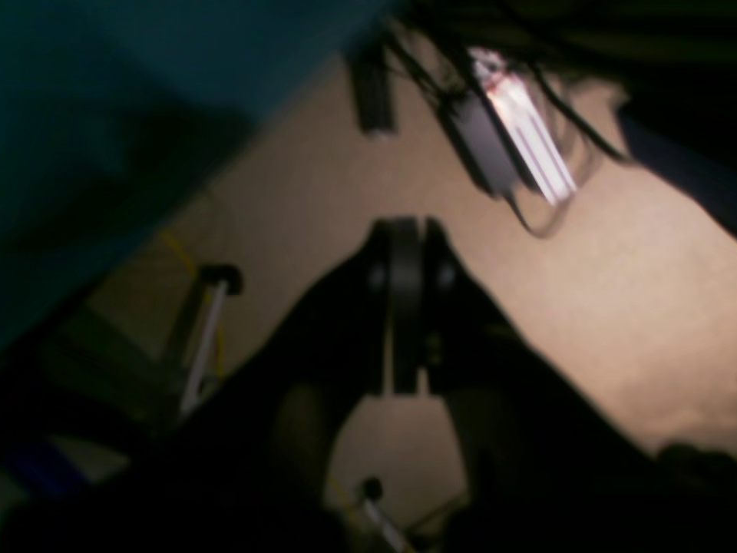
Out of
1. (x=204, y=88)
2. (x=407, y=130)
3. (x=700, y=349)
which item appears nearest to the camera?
(x=204, y=88)

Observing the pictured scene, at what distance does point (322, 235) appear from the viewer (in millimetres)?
907

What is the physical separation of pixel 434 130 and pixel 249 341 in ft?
2.17

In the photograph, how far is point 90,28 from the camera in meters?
0.07

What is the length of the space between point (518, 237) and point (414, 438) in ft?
2.27

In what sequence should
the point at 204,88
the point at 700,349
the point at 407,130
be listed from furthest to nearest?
the point at 700,349 → the point at 407,130 → the point at 204,88

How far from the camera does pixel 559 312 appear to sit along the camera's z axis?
987 millimetres

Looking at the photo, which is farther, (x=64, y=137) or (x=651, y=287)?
(x=651, y=287)

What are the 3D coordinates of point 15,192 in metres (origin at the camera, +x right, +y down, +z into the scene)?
(-0.070, -0.017, 0.089)

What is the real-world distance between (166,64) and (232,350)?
1.06 metres

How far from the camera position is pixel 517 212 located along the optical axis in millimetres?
864

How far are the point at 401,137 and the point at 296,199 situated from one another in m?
0.24

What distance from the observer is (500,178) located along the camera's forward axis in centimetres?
79.0

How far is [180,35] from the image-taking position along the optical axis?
2.93 inches

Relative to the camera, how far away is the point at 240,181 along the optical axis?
2.809ft

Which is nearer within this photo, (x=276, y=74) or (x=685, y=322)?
(x=276, y=74)

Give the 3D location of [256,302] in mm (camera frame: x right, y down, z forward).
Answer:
(-256, 62, 999)

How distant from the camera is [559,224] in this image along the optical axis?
87.4 cm

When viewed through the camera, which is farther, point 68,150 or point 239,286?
point 239,286

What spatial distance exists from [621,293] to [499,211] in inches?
15.26

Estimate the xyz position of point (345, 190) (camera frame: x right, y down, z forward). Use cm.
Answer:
(-4.3, -17.5, 85.5)

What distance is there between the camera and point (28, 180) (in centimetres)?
8.7

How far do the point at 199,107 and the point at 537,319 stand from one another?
102.7cm
